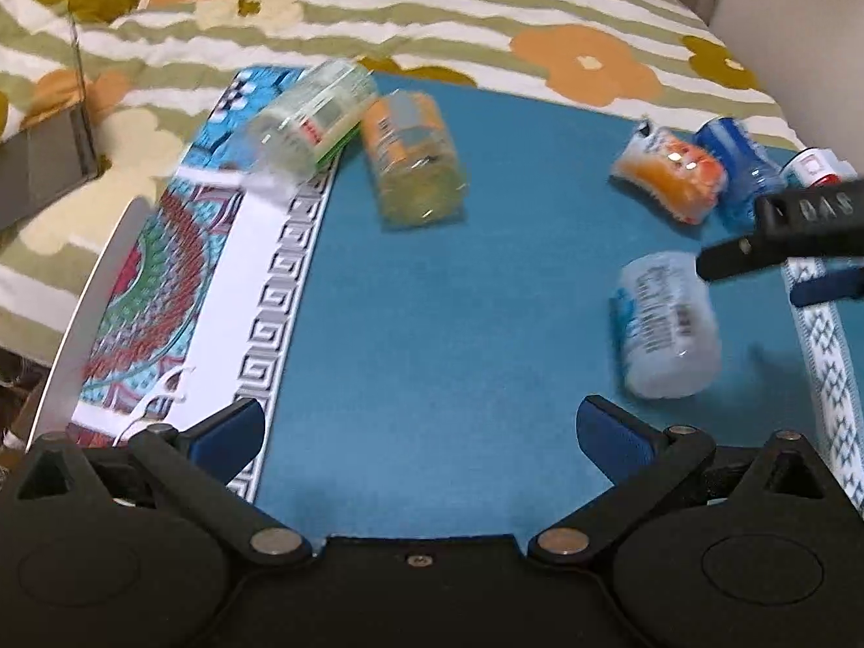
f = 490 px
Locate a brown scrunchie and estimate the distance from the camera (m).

I can't find the brown scrunchie in this picture.

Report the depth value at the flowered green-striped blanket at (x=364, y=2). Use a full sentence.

The distance from the camera to the flowered green-striped blanket at (x=364, y=2) is 0.857 meters.

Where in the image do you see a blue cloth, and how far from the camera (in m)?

(x=430, y=309), 0.302 meters

